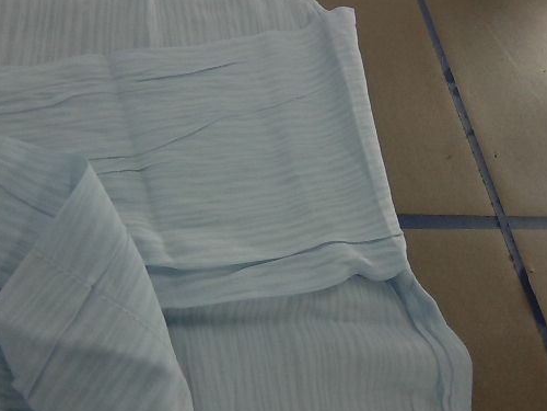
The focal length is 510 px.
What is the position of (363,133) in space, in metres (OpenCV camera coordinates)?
(0.056, -0.045, 0.318)

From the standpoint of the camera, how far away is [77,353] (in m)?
0.20

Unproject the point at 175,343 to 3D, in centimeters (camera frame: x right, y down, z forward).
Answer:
(-4.3, 6.1, 22.5)

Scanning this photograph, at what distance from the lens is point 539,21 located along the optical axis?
559 millimetres

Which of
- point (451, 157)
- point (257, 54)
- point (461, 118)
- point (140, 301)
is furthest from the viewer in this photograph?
point (461, 118)

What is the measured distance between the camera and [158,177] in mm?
255

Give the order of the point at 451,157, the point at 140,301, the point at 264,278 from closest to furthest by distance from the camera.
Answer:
1. the point at 140,301
2. the point at 264,278
3. the point at 451,157

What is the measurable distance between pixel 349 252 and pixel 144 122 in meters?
0.13

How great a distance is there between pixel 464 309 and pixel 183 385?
0.19 metres

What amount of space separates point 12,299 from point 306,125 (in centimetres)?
19.2

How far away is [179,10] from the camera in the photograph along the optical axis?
30.9 centimetres

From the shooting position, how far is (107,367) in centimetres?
20.3

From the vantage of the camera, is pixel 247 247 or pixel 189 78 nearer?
pixel 247 247

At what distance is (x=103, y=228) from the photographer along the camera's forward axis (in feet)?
0.71

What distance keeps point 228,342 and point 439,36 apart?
0.34 metres

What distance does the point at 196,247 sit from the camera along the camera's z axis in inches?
9.76

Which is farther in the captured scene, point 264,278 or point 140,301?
point 264,278

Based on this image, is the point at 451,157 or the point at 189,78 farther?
the point at 451,157

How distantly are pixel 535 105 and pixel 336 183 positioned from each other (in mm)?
281

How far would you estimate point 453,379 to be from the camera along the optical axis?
0.946 feet

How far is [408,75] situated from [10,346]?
0.33m

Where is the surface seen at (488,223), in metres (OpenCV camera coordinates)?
(0.153, 0.012, 0.369)

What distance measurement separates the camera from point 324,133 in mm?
319
